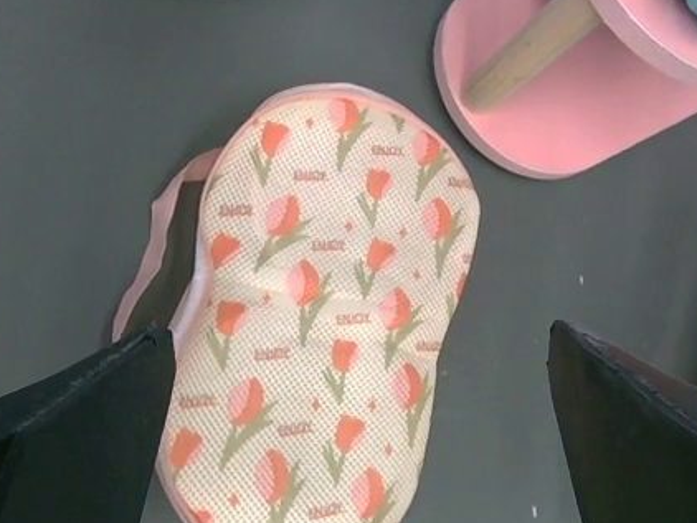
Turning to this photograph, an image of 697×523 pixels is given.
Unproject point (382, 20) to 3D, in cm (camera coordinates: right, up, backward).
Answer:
(2.7, 19.3, -51.3)

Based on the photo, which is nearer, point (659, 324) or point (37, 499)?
point (37, 499)

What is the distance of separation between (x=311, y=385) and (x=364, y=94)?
0.666 ft

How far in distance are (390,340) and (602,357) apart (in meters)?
0.31

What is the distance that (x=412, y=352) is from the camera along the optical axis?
0.43m

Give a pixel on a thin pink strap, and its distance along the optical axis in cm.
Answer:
(156, 230), 42.6 cm

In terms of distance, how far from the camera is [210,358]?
1.261 feet

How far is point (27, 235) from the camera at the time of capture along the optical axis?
40.3 centimetres

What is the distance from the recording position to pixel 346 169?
0.44 m

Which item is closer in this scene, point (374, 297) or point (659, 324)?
point (374, 297)

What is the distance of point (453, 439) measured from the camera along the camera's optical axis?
46.6cm

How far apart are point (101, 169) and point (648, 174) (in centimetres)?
45.7

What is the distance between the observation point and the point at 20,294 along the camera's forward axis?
1.298 ft

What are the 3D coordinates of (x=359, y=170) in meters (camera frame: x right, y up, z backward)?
(0.007, 0.062, -0.440)

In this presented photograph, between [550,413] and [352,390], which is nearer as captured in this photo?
[352,390]

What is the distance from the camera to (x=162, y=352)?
14.3 cm

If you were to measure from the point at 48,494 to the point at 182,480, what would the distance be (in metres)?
0.29

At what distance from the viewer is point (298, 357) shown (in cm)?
40.7
